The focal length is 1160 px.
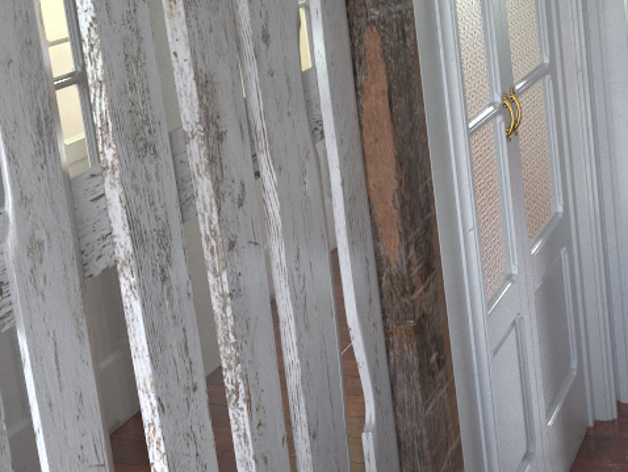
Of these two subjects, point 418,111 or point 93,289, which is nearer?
point 418,111

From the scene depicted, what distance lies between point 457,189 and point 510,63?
662mm

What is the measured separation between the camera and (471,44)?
260cm

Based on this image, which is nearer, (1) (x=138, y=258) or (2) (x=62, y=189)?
(2) (x=62, y=189)

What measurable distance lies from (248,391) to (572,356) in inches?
78.9

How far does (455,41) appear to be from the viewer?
2235 millimetres

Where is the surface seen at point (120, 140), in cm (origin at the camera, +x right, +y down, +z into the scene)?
(-22, -11, 134)

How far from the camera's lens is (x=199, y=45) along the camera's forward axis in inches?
58.8

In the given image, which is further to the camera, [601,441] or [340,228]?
[601,441]

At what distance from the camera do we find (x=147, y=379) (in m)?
1.41

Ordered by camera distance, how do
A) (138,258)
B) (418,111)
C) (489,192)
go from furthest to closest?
(489,192)
(418,111)
(138,258)

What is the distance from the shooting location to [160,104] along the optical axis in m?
1.42

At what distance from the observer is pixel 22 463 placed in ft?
11.7

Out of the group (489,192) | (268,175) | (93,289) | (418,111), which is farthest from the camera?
(93,289)

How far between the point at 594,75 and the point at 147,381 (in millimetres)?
2333

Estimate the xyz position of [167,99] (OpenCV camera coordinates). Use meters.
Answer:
(-0.51, -0.48, 4.03)

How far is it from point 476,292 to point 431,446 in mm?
351

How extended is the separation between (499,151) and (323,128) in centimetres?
101

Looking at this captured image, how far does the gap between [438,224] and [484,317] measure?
29 cm

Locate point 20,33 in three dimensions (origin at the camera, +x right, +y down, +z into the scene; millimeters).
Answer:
(-300, -206, 1175)

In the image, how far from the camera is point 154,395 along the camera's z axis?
1421mm

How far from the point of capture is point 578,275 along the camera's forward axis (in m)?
3.45

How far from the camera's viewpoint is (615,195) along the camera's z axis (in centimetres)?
351
